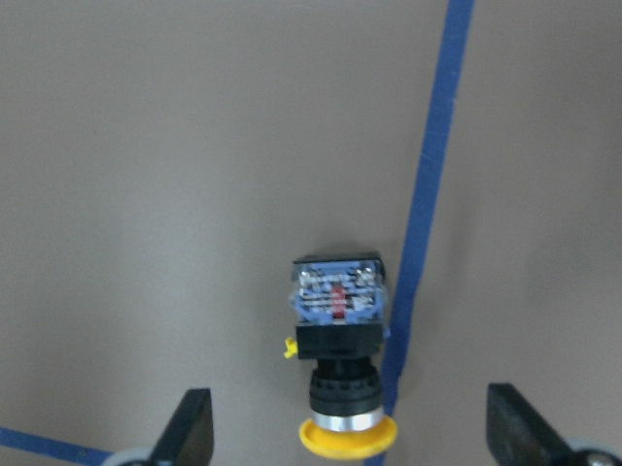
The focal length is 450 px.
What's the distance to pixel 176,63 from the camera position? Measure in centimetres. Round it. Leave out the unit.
19
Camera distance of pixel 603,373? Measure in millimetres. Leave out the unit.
183
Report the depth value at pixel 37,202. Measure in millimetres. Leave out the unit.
209
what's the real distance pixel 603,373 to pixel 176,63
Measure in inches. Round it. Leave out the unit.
9
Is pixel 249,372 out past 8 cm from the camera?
Yes
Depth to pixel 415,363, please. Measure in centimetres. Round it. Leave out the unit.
19
